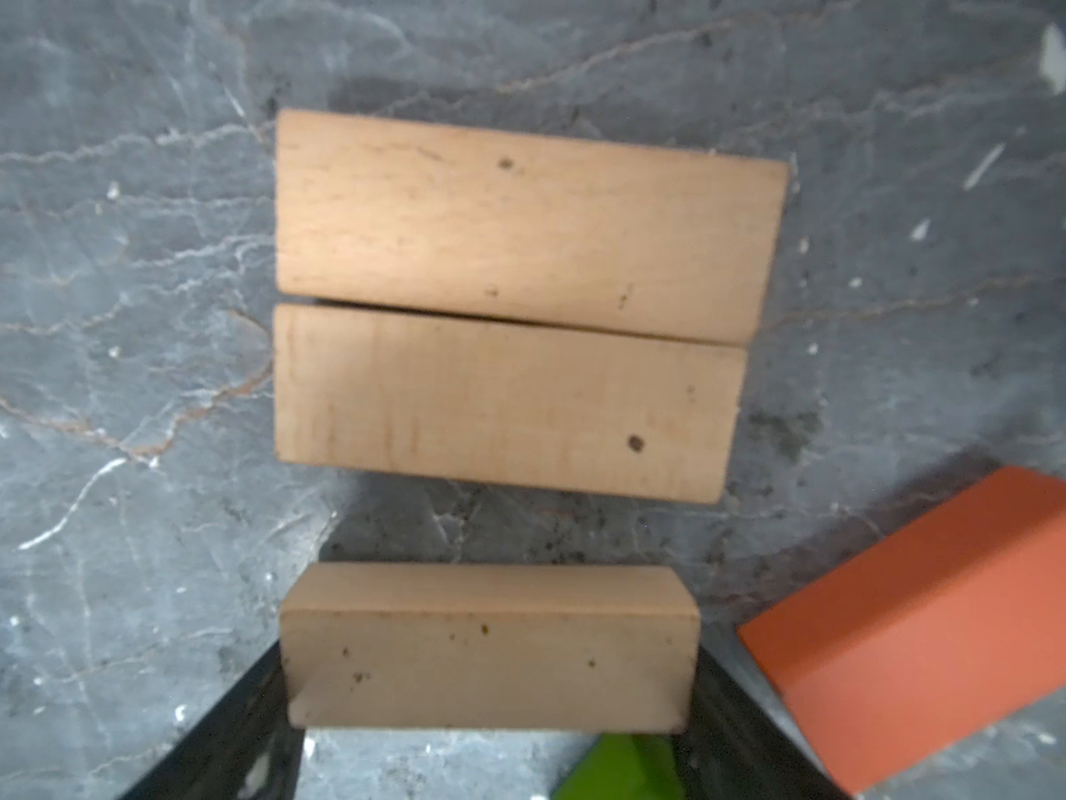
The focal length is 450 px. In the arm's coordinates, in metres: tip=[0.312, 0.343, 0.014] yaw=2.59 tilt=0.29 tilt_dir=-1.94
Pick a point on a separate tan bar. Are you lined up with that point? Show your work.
Separate tan bar: pixel (486, 644)
Where the gripper would land: (488, 657)
Gap right in the image ≈ 0.001 m
Gap up in the image ≈ 0.012 m
Image right, in the arm's axes = (cos(yaw), sin(yaw)) = (cos(2.59), sin(2.59)) = (-0.852, 0.524)
Image up, in the arm's axes = (-sin(yaw), cos(yaw)) = (-0.524, -0.852)
Move = gap right · image right + gap up · image up = 0.001 · (-0.852, 0.524) + 0.012 · (-0.524, -0.852) = (-0.007, -0.010) m
New position = tip + move = (0.312, 0.343) + (-0.007, -0.010) = (0.305, 0.333) m
Distance to move = √((-0.007)² + (-0.010)²) = 0.012 m
Lined up (within 0.02 m)? 0.012 < 0.02, so yes
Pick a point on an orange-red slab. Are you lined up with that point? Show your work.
Orange-red slab: pixel (947, 624)
Where the gripper would land: (488, 657)
Gap right in the image ≈ 0.080 m
Gap up in the image ≈ 0.017 m
Image right, in the arm's axes = (cos(yaw), sin(yaw)) = (cos(2.59), sin(2.59)) = (-0.852, 0.524)
Image up, in the arm's axes = (-sin(yaw), cos(yaw)) = (-0.524, -0.852)
Move = gap right · image right + gap up · image up = 0.080 · (-0.852, 0.524) + 0.017 · (-0.524, -0.852) = (-0.077, 0.027) m
New position = tip + move = (0.312, 0.343) + (-0.077, 0.027) = (0.235, 0.370) m
Distance to move = √((-0.077)² + 0.027²) = 0.082 m
Lined up (within 0.02 m)? 0.082 ≥ 0.02, so no
